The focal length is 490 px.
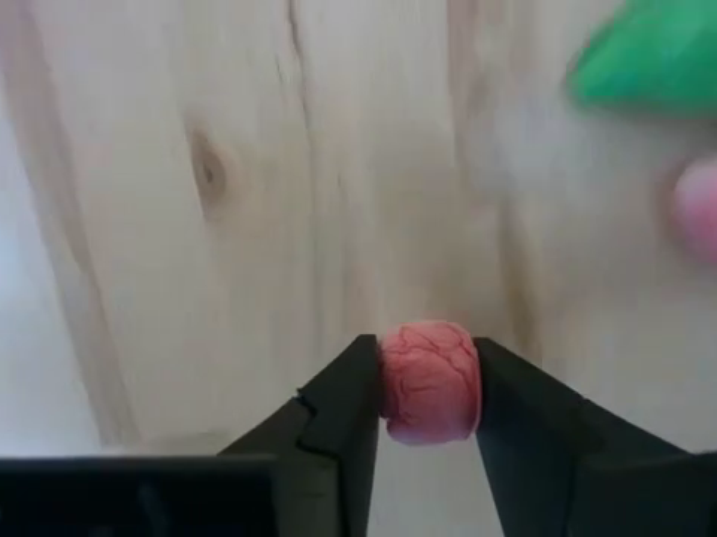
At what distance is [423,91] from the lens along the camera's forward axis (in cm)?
14.0

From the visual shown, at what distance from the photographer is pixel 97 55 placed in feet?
0.500

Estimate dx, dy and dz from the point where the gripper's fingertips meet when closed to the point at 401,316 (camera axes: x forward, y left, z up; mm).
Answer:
(37, 2, 6)

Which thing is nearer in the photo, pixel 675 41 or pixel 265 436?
pixel 265 436

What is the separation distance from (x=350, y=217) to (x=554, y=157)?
0.062m

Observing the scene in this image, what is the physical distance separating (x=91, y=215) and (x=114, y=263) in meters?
0.017

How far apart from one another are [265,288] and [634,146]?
11.5 centimetres

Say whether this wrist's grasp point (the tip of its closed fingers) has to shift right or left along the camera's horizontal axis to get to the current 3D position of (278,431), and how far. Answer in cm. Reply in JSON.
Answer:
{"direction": "left", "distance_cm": 2.5}

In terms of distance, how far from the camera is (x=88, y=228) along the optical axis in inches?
6.14

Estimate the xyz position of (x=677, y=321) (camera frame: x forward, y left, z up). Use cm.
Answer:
(13.7, -9.4, -1.6)

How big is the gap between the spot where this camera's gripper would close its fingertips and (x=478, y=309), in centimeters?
4.2

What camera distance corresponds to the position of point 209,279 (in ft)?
0.499

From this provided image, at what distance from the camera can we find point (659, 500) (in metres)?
0.042

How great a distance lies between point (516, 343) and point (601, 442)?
8.7 centimetres

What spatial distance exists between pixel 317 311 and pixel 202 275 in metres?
0.038

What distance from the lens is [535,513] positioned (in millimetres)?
68

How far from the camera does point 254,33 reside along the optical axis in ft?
0.476

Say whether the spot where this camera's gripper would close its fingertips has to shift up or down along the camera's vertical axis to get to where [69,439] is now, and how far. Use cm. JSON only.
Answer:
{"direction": "down", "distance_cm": 3.6}

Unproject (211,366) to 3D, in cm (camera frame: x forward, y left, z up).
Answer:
(15.4, 4.6, -3.1)

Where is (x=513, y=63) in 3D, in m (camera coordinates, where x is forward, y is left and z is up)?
(0.136, -0.044, 0.058)

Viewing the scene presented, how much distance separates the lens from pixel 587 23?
132mm

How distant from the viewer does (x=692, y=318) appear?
13.7cm

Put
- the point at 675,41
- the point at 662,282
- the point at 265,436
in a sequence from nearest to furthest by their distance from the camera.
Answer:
the point at 265,436 → the point at 675,41 → the point at 662,282

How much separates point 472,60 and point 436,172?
0.033 m

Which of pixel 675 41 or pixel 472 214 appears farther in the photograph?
pixel 472 214

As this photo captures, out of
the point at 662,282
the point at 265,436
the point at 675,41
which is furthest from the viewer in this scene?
the point at 662,282
